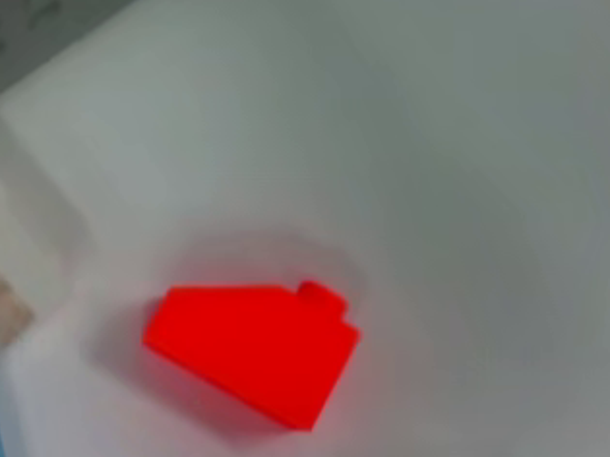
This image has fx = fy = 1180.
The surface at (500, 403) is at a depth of 210 mm.
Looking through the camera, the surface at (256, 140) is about 209 mm away.
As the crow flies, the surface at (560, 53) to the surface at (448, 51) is 21 mm.
